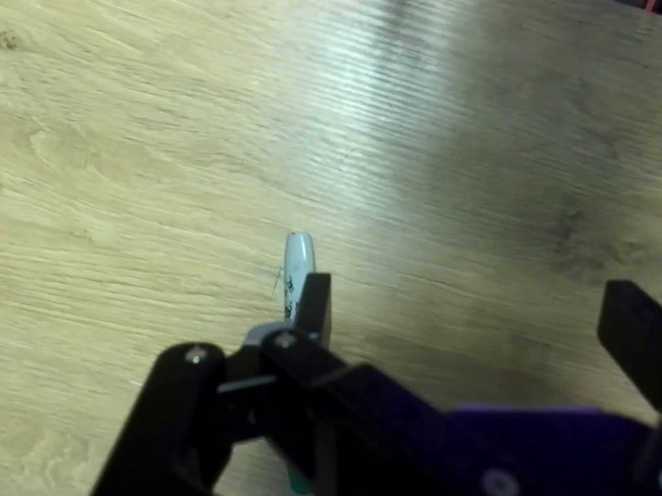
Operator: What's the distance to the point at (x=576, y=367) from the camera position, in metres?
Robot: Roughly 0.277 metres.
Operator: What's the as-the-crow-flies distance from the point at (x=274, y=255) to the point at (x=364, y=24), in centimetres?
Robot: Roughly 13.9 centimetres.
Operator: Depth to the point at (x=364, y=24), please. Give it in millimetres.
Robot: Roughly 281 millimetres.
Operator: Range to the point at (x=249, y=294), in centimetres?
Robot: Roughly 29.1 centimetres.
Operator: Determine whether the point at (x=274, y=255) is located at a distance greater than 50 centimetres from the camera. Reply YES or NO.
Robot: NO.
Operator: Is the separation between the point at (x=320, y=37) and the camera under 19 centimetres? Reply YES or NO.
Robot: NO.
